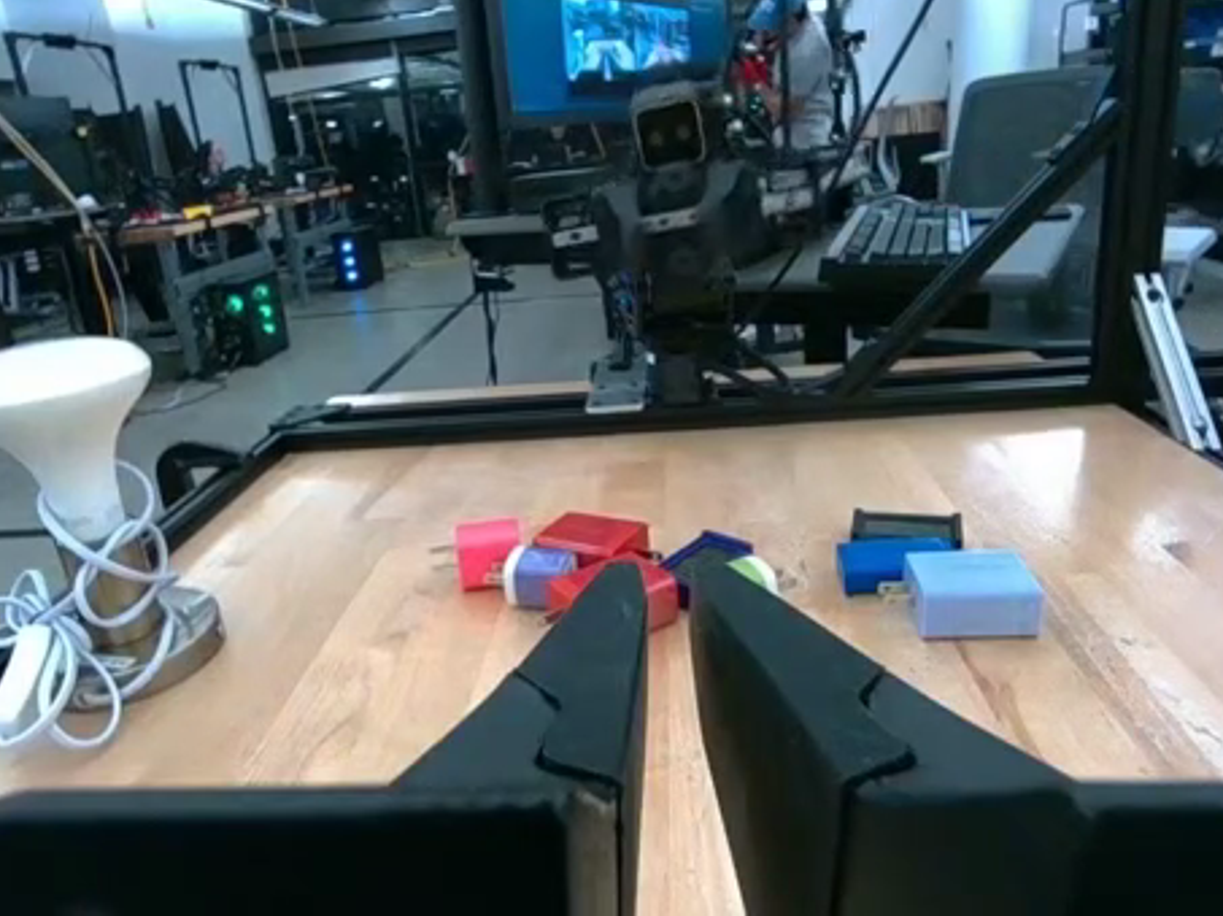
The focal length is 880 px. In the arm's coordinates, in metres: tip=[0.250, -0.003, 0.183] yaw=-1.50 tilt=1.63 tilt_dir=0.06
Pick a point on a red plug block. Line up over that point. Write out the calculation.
Red plug block: pixel (592, 536)
Spot straight below the gripper: below the picture
Offset right in the picture ~ -0.017 m
Offset up in the picture ~ 0.360 m
Picture right, in the arm's axes = (cos(yaw), sin(yaw)) = (cos(-1.50), sin(-1.50)) = (0.071, -0.997)
Picture up, in the arm's axes = (-sin(yaw), cos(yaw)) = (0.997, 0.071)
Move = offset right * picture right + offset up * picture up = -0.017 * (0.071, -0.997) + 0.360 * (0.997, 0.071) = (0.358, 0.043) m
Goal = tip + move = (0.250, -0.003) + (0.358, 0.043) = (0.608, 0.040) m
Length of the move = sqrt(0.358**2 + 0.043**2) = 0.361 m
Already lined up (within 0.02 m)? 0.361 >= 0.02, so no
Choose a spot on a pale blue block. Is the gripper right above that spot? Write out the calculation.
Pale blue block: pixel (978, 593)
Spot straight below the gripper: below the picture
Offset right in the picture ~ 0.166 m
Offset up in the picture ~ 0.278 m
Picture right, in the arm's axes = (cos(yaw), sin(yaw)) = (cos(-1.50), sin(-1.50)) = (0.071, -0.997)
Picture up, in the arm's axes = (-sin(yaw), cos(yaw)) = (0.997, 0.071)
Move = offset right * picture right + offset up * picture up = 0.166 * (0.071, -0.997) + 0.278 * (0.997, 0.071) = (0.289, -0.146) m
Goal = tip + move = (0.250, -0.003) + (0.289, -0.146) = (0.539, -0.149) m
Length of the move = sqrt(0.289**2 + (-0.146)**2) = 0.324 m
Lined up (within 0.02 m)? 0.324 >= 0.02, so no
